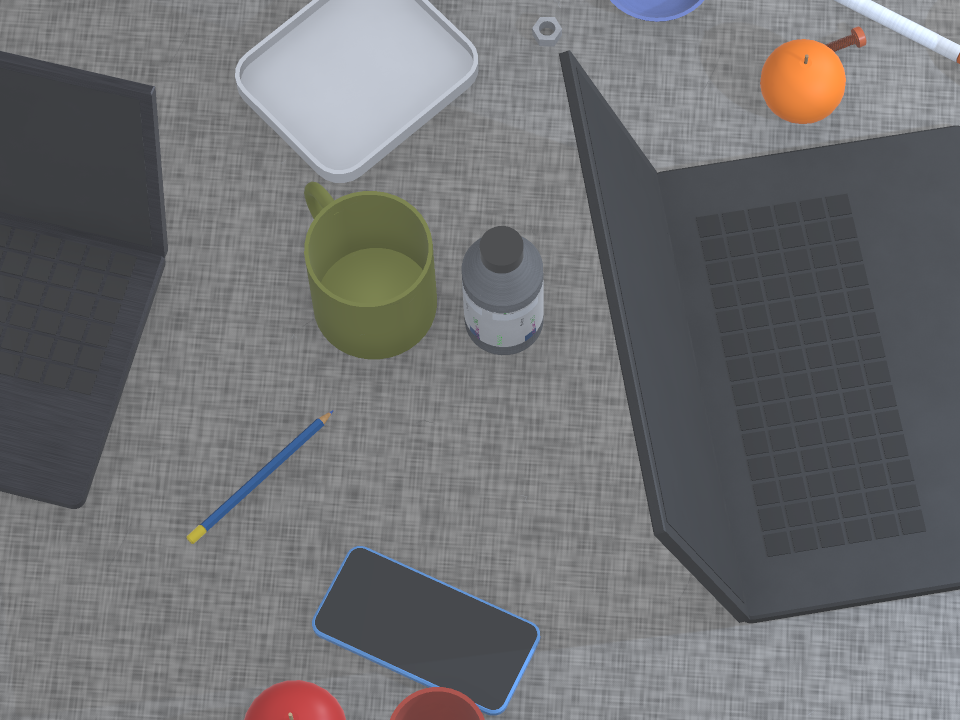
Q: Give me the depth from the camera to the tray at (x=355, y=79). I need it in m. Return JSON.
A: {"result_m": 2.39}
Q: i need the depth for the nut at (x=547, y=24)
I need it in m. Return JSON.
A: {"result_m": 2.40}
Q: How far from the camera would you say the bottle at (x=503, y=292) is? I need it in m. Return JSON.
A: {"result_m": 2.22}
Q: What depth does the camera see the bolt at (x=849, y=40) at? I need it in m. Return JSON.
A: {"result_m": 2.38}
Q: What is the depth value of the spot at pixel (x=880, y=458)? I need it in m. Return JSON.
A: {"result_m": 2.25}
